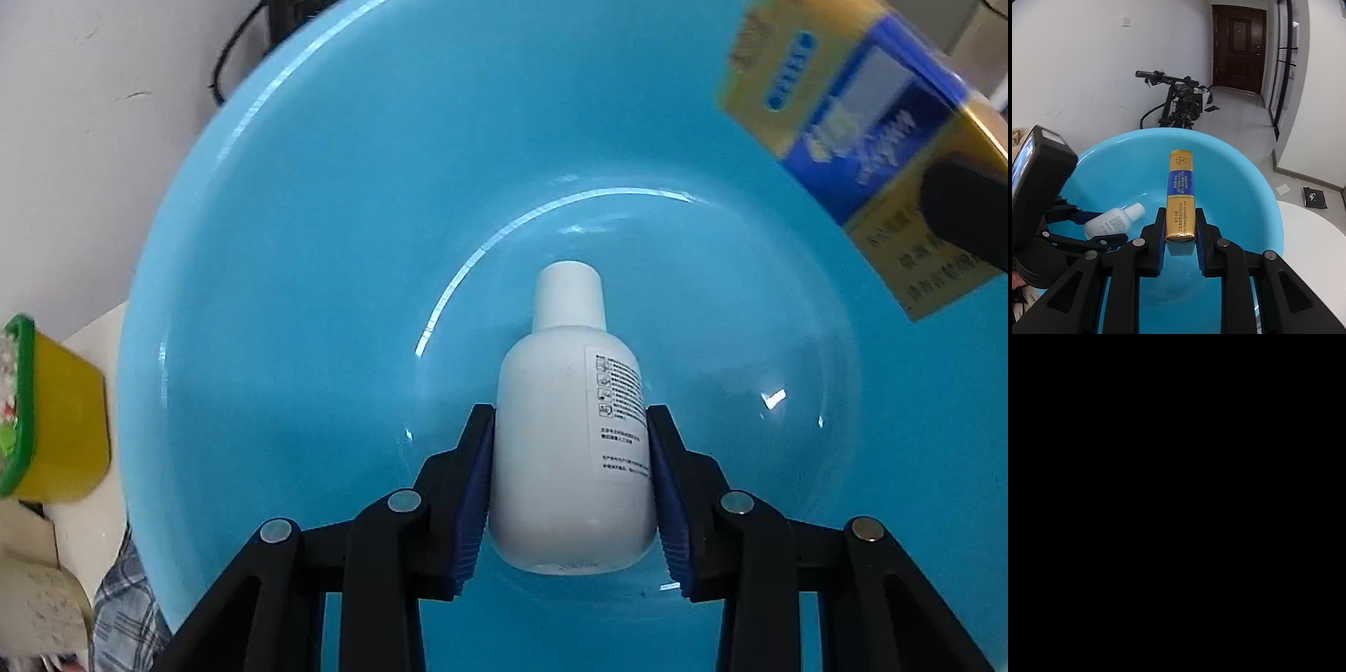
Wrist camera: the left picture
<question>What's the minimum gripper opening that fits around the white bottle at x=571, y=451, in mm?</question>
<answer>I'd put it at 35 millimetres.</answer>
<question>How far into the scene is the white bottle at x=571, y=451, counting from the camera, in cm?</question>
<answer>Roughly 8.9 centimetres.</answer>
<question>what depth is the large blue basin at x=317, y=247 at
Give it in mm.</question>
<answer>Roughly 127 millimetres from the viewpoint.</answer>
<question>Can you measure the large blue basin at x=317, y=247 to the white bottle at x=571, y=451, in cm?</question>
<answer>My estimate is 10.2 centimetres.</answer>
